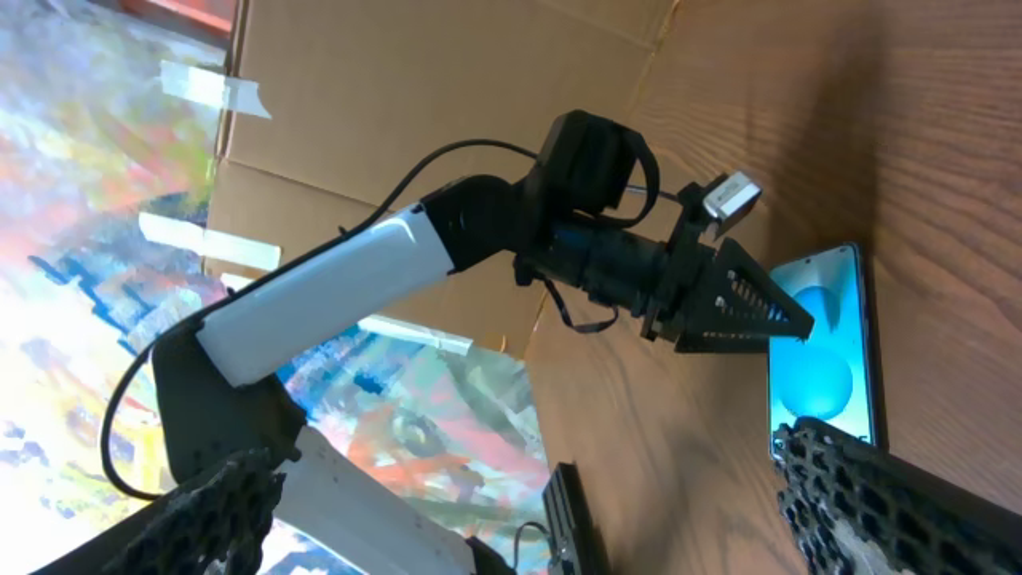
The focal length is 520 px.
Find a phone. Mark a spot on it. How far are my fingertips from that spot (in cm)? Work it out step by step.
Where the fingertips would meet: at (505, 475), depth ≈ 9.5 cm
Phone: at (821, 366), depth ≈ 33.8 cm
Forward = object depth − fingertip depth = 33.8 − 9.5 = 24.3 cm
Right of the fingertips ≈ 20.7 cm
Down from the fingertips ≈ 1.9 cm
Straight-line distance = √(forward² + right² + down²) = √(24.3² + 20.7² + 1.9²) = 32.0 cm
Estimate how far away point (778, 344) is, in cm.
37.9
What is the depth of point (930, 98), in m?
0.327
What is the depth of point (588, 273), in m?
0.375
